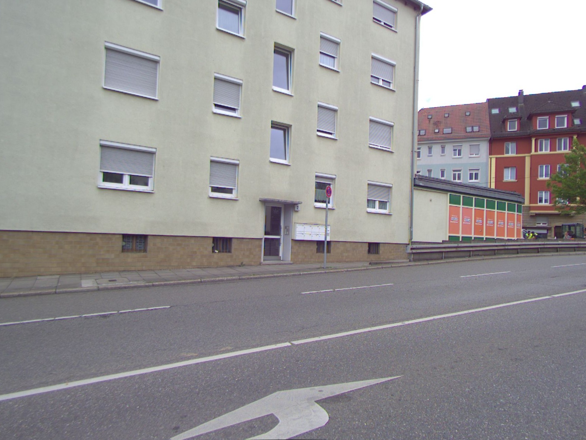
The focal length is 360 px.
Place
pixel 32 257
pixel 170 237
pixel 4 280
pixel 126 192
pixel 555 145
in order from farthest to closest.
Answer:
pixel 555 145 > pixel 170 237 > pixel 126 192 > pixel 32 257 > pixel 4 280

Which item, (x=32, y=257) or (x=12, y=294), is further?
(x=32, y=257)

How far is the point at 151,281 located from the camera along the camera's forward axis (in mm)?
9563

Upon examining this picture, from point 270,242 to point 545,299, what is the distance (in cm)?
1096

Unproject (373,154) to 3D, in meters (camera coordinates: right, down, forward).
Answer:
(3.78, -2.93, 16.97)

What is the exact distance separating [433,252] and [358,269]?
18.4 feet

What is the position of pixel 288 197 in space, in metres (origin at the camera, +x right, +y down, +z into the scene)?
(-0.21, -0.88, 14.43)

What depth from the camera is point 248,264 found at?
1291cm

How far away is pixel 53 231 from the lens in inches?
405

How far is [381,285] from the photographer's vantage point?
9.02 meters

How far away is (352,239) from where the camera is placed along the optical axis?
1631cm

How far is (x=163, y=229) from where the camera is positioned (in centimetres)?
1191

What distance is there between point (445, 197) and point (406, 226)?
3.44 m

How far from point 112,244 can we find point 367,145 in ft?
37.3

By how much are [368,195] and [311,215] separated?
136 inches

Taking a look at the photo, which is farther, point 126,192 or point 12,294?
point 126,192

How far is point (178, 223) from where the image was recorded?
1213cm

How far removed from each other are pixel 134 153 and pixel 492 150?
170 feet

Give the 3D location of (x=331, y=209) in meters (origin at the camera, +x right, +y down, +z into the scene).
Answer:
(1.66, -0.44, 15.59)

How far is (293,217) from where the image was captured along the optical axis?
14.6m

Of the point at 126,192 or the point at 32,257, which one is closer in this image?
the point at 32,257

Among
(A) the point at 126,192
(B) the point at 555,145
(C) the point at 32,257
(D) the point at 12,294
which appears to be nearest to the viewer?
(D) the point at 12,294

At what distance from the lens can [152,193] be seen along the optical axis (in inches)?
461
